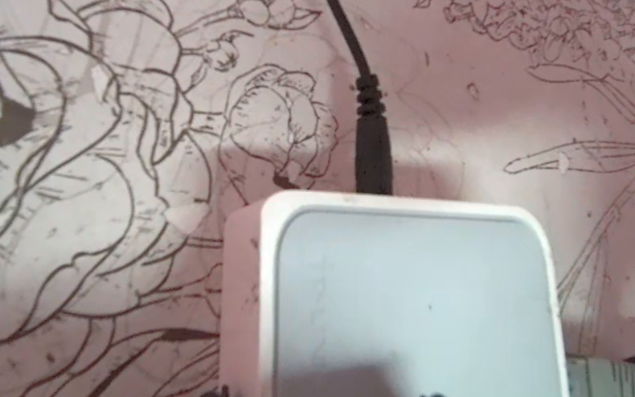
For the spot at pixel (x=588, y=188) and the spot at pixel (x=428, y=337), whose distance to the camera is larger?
My answer is the spot at pixel (x=588, y=188).
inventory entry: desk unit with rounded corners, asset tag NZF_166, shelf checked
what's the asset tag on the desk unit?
NZF_166
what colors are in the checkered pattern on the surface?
it's not checkered, it's a pinkish surface with outlined flowers on it.
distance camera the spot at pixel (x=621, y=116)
About 177 mm.
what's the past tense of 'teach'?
taught
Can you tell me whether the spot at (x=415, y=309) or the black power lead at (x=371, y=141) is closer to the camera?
Should be the spot at (x=415, y=309).
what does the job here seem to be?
probably plugging in or unplugging a device
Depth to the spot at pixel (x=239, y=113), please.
Close to 118 mm.
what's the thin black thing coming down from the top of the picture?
it's a cable with a ribbed end where it meets the plug.
